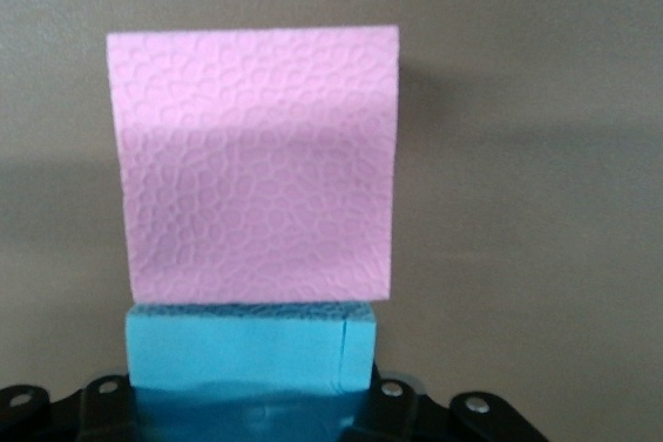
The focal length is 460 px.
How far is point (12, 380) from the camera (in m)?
0.178
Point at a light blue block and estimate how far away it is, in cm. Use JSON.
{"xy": [247, 345], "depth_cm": 10.4}
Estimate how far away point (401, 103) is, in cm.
15.2
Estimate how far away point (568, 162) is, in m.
0.156
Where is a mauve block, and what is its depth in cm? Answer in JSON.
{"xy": [255, 167], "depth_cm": 9.4}
